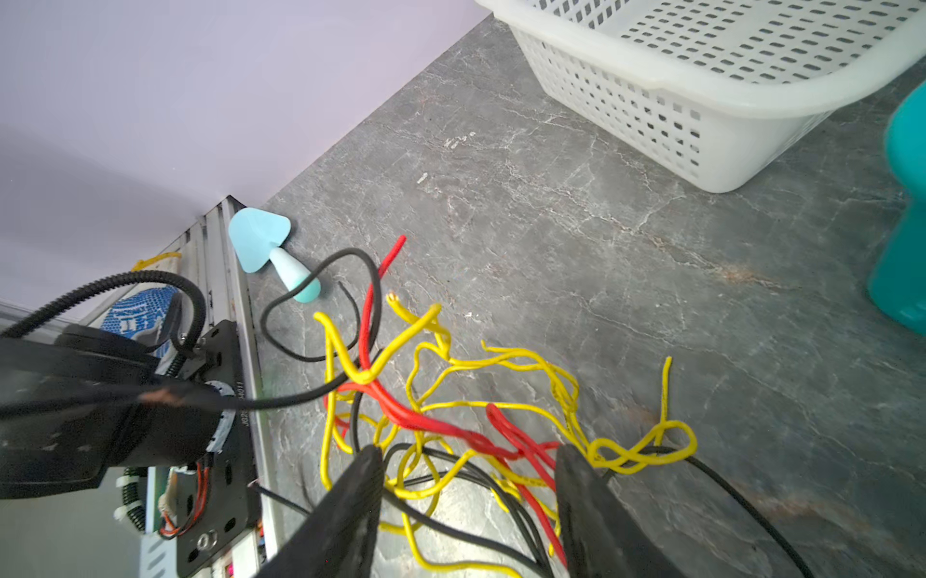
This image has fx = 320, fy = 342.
Prompt: How far are the tips of the gripper jaws from the white basket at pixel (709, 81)?
Response: The gap between the jaw tips and the white basket is about 169 mm.

